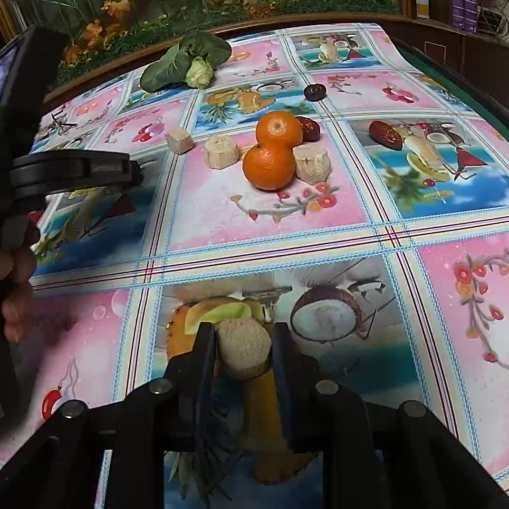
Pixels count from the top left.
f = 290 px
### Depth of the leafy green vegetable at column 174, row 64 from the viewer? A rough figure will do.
0.33 m

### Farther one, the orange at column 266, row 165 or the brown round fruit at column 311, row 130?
the brown round fruit

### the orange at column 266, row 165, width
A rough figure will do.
0.03 m

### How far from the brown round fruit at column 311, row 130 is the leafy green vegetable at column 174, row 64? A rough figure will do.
0.26 m

